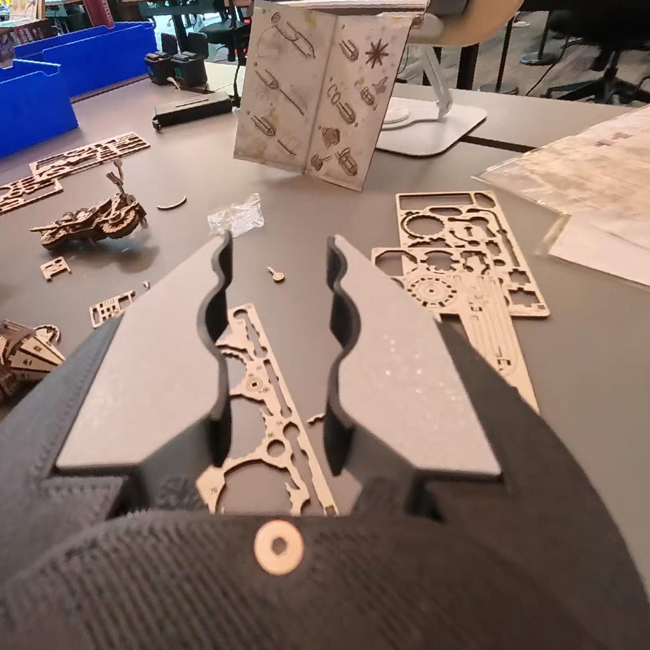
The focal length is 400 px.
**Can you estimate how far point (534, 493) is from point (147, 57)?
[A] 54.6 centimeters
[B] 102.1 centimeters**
[B] 102.1 centimeters

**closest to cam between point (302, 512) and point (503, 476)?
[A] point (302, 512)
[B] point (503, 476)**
[B] point (503, 476)

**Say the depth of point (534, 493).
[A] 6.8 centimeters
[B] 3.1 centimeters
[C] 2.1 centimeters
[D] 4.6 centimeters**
[A] 6.8 centimeters

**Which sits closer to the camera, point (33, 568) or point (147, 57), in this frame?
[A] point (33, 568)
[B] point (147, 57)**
[A] point (33, 568)

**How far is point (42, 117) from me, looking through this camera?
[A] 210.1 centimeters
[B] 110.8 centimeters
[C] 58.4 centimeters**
[C] 58.4 centimeters

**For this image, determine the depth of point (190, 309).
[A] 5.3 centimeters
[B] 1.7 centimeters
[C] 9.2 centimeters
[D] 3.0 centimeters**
[C] 9.2 centimeters

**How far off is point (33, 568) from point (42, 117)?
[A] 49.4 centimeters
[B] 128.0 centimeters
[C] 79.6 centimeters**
[C] 79.6 centimeters

